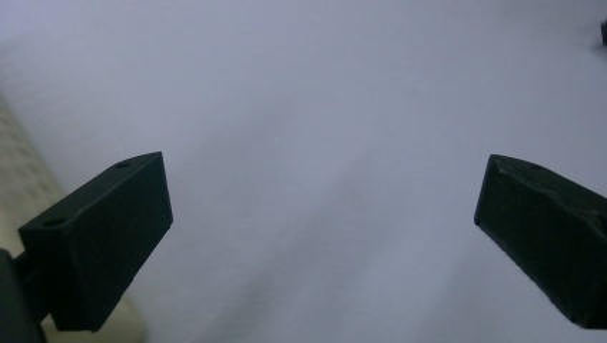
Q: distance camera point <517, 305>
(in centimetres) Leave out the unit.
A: 15.3
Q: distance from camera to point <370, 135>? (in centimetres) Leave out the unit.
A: 20.5
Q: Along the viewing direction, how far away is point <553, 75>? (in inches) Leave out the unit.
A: 9.1
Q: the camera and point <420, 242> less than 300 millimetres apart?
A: yes
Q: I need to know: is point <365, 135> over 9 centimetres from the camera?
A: yes
